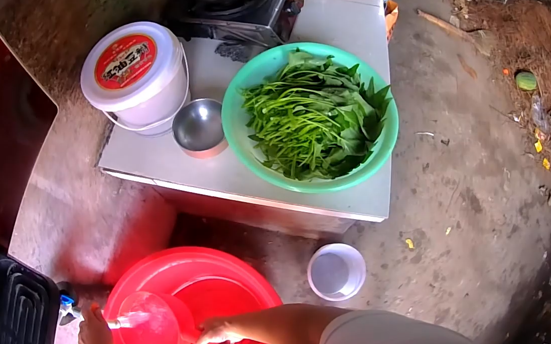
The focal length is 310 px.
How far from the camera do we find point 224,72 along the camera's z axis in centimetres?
79.8

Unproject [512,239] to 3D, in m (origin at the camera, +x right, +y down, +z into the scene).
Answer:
(1.328, 0.402, 1.315)

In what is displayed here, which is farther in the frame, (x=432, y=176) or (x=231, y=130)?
(x=432, y=176)

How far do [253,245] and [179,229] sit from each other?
35.7 centimetres

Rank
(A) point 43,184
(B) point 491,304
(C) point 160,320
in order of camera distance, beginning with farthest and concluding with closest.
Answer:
(B) point 491,304 → (C) point 160,320 → (A) point 43,184

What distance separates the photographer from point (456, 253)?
1.318 m

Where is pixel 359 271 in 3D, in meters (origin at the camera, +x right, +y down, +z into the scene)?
(0.343, 0.408, 1.174)

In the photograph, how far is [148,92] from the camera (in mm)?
558

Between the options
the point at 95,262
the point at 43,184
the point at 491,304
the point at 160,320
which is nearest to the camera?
the point at 43,184

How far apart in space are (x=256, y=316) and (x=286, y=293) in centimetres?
92.2

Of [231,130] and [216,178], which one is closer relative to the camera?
[231,130]

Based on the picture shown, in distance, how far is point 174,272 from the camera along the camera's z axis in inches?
36.75

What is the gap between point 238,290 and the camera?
116.5cm

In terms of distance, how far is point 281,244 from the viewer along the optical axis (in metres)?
1.391

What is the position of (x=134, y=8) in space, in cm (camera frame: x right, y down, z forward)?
(-39.6, -45.8, 71.1)

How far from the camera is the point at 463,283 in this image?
125.5cm

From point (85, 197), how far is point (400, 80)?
1.746 metres

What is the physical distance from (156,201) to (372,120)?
890 millimetres

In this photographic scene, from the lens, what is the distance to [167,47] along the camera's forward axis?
0.571 m

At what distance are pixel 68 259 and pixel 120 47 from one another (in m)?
0.543

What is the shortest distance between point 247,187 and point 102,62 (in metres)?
0.445

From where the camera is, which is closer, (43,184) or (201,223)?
(43,184)

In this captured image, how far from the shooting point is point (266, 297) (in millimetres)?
810
